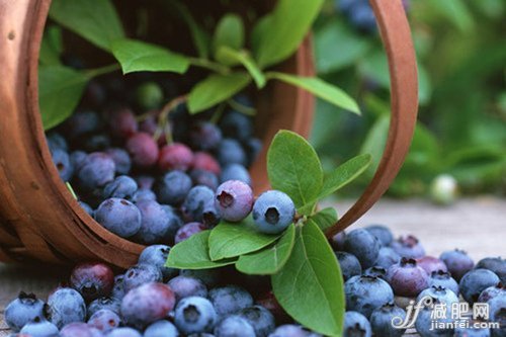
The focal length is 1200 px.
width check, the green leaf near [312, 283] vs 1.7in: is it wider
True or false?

false

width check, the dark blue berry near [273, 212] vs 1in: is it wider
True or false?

false

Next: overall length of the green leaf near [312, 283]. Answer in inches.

1.3in

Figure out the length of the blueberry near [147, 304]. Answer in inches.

0.7in

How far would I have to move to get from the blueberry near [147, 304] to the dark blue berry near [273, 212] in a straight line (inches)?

2.1in

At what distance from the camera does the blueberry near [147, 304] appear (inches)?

14.3in

